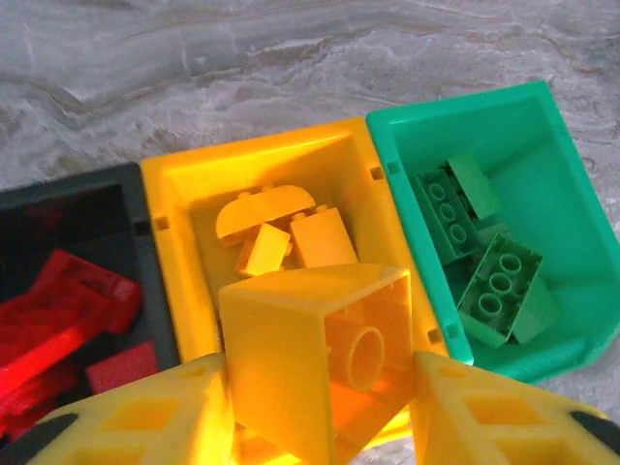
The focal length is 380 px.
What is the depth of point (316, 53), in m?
0.305
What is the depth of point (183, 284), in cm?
17.7
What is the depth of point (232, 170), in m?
0.207
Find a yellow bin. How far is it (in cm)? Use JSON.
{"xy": [253, 156], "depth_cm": 19.8}
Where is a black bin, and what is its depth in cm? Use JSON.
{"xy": [137, 189], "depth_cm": 18.4}
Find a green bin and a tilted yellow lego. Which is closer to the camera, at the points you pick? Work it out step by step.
Green bin: at (542, 116), depth ≈ 23.0 cm
Tilted yellow lego: at (282, 368), depth ≈ 7.5 cm
Compare the depths: 7.5 < 23.0
Closer to the camera: tilted yellow lego
